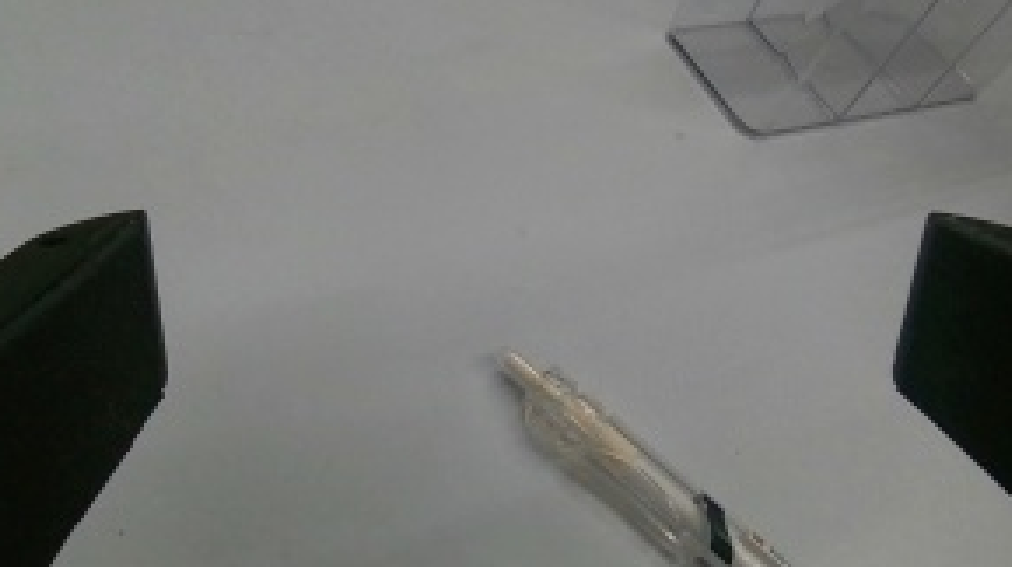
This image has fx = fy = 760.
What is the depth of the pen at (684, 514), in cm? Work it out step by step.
Actual size ~ 1.5 cm
Opposite edges: (658, 547), (700, 495)
Size in the image = sqrt((700 - 658)**2 + (547 - 495)**2) = 67 px
Depth = focal length * actual size / size in the image = 760 * 1.5 / 67 = 17.0 cm
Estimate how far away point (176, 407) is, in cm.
16.5
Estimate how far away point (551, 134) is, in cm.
24.3
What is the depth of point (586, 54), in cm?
27.2
